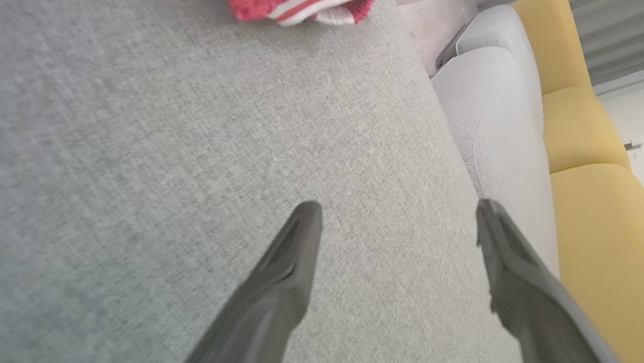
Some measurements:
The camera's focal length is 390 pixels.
Estimate the distance from the camera to the surface at (454, 310). Tell me briefly.
It's about 24.6 cm away.

Would you say the surface at (383, 111) or the surface at (11, 237) is farther from the camera? Tell me briefly.
The surface at (383, 111) is deeper.

So how far away from us is the surface at (53, 206) in this picture? Tell me briefly.
Around 10.5 cm.

Which object lies further away from the lens, the surface at (529, 126) or the surface at (12, 88)? Tell me briefly.
The surface at (529, 126) is the farther one.

